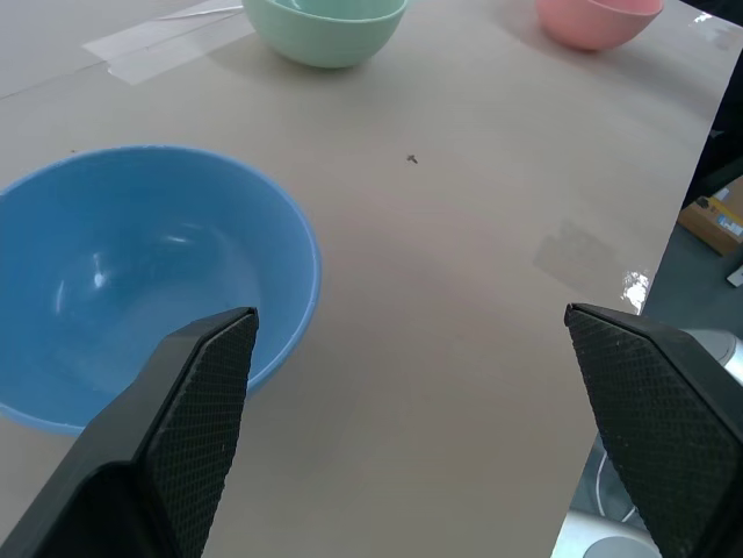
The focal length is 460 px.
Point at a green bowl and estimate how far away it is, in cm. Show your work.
Pixel: (326, 28)
Edge pixels: (259, 34), (391, 34)
Apparent span = 391 - 259 = 132 px
True span: about 10.0 cm
Distance from the camera = focal length * true span / apparent span = 460 * 10.0 / 132 = 34.8 cm
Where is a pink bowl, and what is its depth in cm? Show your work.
Pixel: (598, 21)
Edge pixels: (541, 26), (647, 26)
Apparent span = 647 - 541 = 106 px
True span: about 10.2 cm
Distance from the camera = focal length * true span / apparent span = 460 * 10.2 / 106 = 44.3 cm
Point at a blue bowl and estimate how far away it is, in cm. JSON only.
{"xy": [141, 267], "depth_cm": 21.2}
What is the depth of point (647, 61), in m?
0.485
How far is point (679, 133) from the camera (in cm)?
41.1
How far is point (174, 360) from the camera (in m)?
0.072
